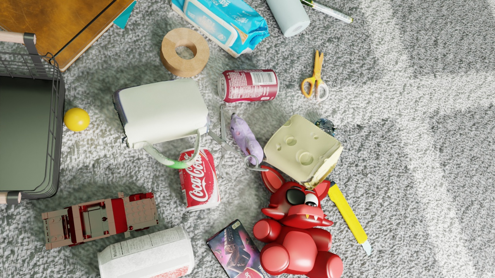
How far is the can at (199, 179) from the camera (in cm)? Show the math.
Endpoints: (192, 148), (202, 209)
Actual size: about 11.0 cm
Size in pixels = sqrt((202 - 192)^2 + (209 - 148)^2) = 62 px
Focal length: about 350 px
Depth = focal length * actual size / size in pixels = 350 * 11.0 / 62 = 62.1 cm
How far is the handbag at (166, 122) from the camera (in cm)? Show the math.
Endpoints: (114, 108), (207, 108)
Actual size: about 16.0 cm
Size in pixels = 207 - 114 = 93 px
Depth = focal length * actual size / size in pixels = 350 * 16.0 / 93 = 60.2 cm
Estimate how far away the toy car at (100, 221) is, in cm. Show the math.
Endpoints: (44, 228), (156, 208)
Actual size: about 18.1 cm
Size in pixels = sqrt((156 - 44)^2 + (228 - 208)^2) = 114 px
Depth = focal length * actual size / size in pixels = 350 * 18.1 / 114 = 55.6 cm
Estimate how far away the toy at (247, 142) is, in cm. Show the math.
Endpoints: (231, 115), (260, 162)
Actual size: about 10.6 cm
Size in pixels = sqrt((260 - 231)^2 + (162 - 115)^2) = 55 px
Depth = focal length * actual size / size in pixels = 350 * 10.6 / 55 = 67.5 cm
